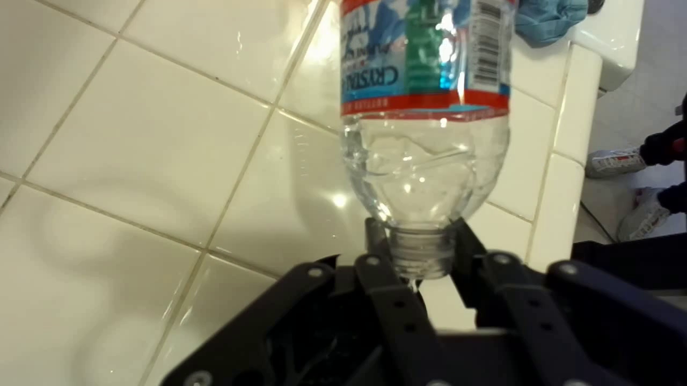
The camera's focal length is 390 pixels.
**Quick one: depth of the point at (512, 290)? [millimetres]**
around 104 mm

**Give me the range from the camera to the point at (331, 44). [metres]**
around 0.307 m

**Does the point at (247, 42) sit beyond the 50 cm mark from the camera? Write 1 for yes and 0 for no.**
0

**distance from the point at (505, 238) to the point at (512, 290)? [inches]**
around 8.4 in

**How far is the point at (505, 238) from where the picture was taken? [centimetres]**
around 30.1 cm

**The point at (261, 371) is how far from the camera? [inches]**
around 3.3 in

